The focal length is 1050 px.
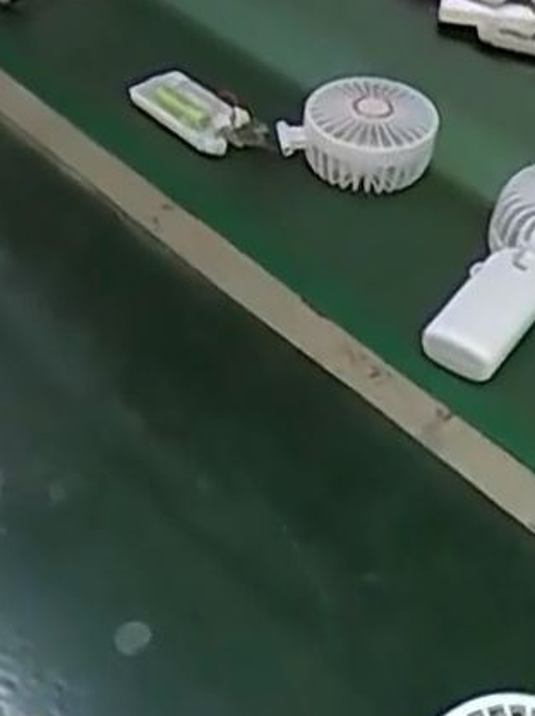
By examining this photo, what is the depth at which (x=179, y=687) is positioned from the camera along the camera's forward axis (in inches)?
17.67

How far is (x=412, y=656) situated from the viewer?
1.500 feet

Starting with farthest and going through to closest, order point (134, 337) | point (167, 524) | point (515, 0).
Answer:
point (515, 0) → point (134, 337) → point (167, 524)

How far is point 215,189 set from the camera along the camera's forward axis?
0.714m

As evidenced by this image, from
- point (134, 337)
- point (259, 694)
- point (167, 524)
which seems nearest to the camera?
point (259, 694)

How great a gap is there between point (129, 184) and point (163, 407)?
214mm

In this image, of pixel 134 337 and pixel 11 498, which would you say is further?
pixel 134 337

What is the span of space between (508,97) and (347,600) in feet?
1.601

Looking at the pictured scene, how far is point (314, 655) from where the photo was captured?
0.459 metres

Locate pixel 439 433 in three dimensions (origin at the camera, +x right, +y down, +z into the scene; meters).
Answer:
(0.091, 0.040, 0.551)

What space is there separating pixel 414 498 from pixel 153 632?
14.4 cm

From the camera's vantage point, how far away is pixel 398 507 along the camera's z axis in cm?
51.0

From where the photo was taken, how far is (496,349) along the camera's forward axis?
59.4cm

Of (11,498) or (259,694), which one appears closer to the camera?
(259,694)

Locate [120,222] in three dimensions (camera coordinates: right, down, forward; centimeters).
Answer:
(-8.7, -7.9, 63.0)

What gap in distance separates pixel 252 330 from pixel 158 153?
21.5 centimetres

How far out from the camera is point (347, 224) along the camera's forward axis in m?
0.676

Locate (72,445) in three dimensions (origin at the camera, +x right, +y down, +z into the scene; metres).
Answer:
(-0.098, 0.045, 0.526)

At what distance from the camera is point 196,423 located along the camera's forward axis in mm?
537

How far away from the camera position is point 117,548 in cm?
49.0

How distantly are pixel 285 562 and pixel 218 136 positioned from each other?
0.349 metres

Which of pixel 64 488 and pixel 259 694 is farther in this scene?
pixel 64 488

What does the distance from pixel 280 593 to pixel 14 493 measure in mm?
139
